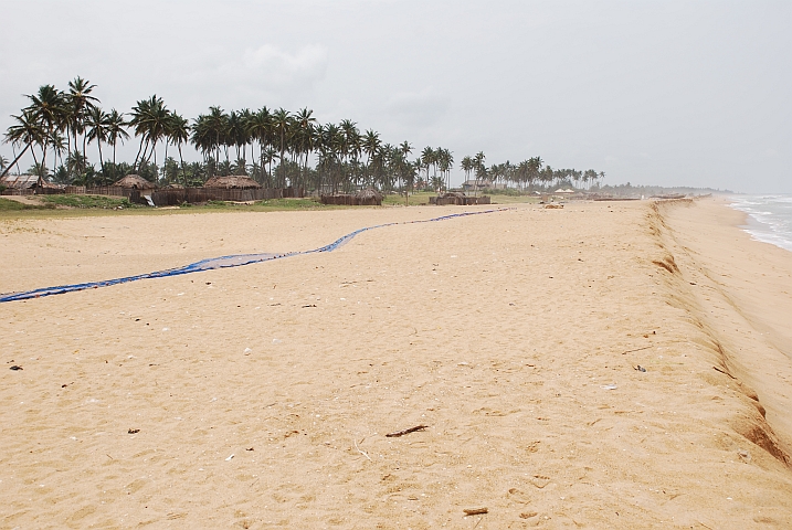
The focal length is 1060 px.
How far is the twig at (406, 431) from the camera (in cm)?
706.0
